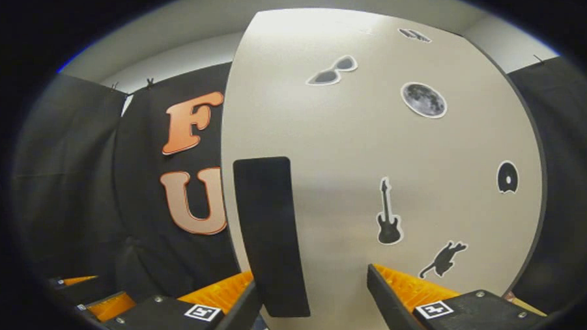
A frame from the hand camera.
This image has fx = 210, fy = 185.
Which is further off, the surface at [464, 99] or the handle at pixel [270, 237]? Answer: The farther one is the surface at [464, 99].
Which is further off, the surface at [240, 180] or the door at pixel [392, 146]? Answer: The farther one is the door at pixel [392, 146].
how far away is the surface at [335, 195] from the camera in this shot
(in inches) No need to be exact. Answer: Maybe 6 inches.
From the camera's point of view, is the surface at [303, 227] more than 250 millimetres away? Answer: No
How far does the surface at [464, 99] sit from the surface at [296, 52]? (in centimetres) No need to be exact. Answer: About 19 centimetres, straight-line.
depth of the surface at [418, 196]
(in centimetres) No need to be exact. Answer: I'd estimate 15 centimetres.
